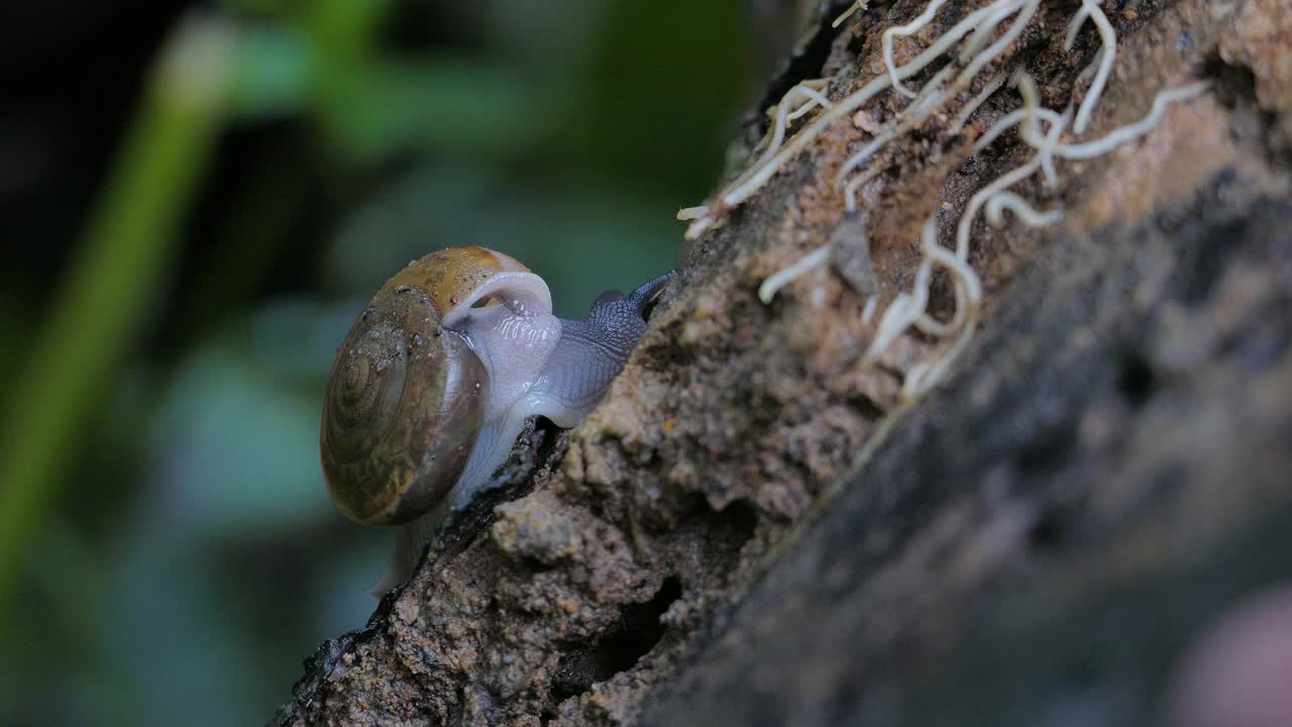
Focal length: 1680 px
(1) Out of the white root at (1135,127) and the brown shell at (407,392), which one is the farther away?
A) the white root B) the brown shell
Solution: B
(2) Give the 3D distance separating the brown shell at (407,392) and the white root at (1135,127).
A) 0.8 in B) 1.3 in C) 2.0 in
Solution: C
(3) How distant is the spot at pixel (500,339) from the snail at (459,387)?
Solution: 0.3 in
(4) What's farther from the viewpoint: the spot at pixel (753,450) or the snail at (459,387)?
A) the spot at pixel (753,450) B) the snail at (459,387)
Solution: B
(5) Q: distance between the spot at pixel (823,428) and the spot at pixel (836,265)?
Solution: 0.3 in
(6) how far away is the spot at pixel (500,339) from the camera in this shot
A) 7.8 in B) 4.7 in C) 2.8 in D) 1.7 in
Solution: B
